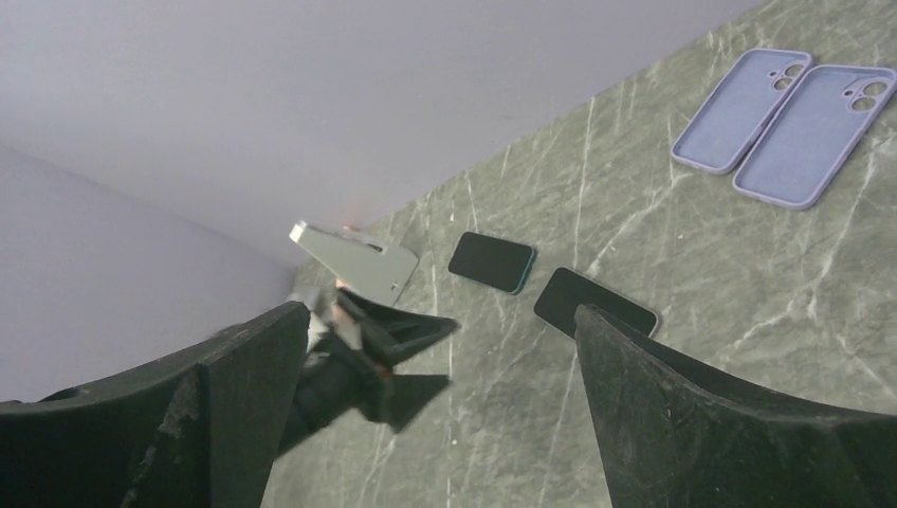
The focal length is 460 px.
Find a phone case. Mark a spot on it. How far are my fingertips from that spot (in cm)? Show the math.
Where the fingertips would meet: at (439, 309), depth ~ 14.9 cm
Phone case: at (839, 97), depth ~ 44.4 cm
Ahead = object depth - fingertip depth = 44.4 - 14.9 = 29.5 cm
Right of the fingertips ~ 38.0 cm
Down from the fingertips ~ -16.9 cm
Distance = sqrt(ahead**2 + right**2 + down**2) = sqrt(29.5**2 + 38.0**2 + (-16.9)**2) = 51.0 cm
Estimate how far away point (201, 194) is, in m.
0.899
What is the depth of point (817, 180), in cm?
42.7
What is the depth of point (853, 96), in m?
0.437
